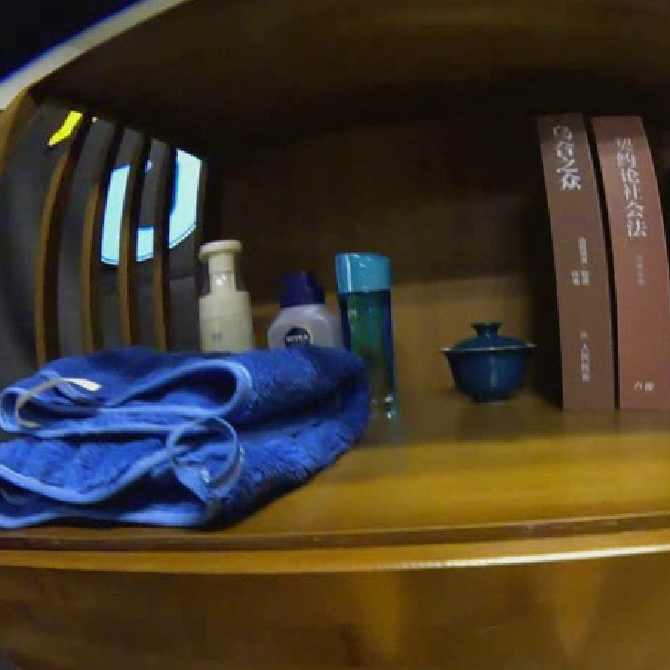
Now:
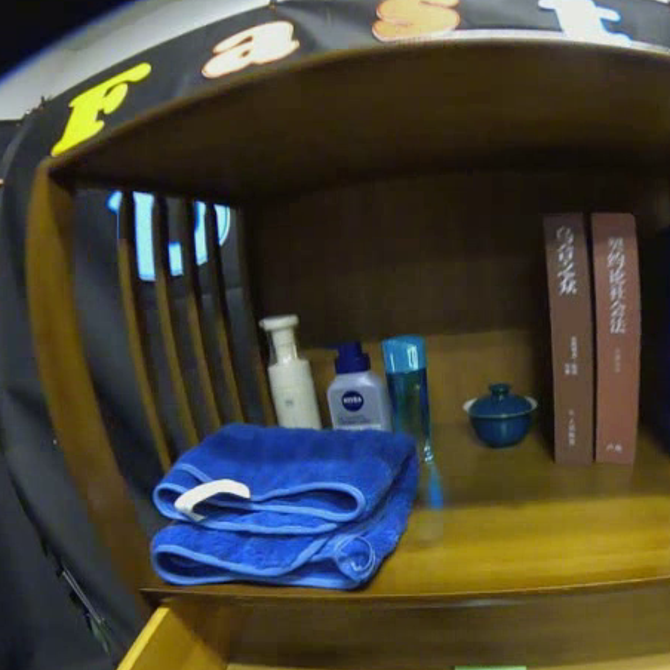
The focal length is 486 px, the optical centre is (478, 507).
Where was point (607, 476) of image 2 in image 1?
[635, 421]
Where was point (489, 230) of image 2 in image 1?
[478, 171]
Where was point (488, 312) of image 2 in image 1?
[476, 257]
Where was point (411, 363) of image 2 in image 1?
[370, 281]
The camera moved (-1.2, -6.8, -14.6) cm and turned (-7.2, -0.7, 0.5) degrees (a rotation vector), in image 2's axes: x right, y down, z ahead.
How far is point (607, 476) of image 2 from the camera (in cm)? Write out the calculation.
In image 1: (635, 421)
Lens distortion: too large to triangulate
Depth by eye ≈ 42.4 cm
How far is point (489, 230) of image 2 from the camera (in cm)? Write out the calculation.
In image 1: (478, 171)
Lens distortion: too large to triangulate
Depth by eye ≈ 46.8 cm
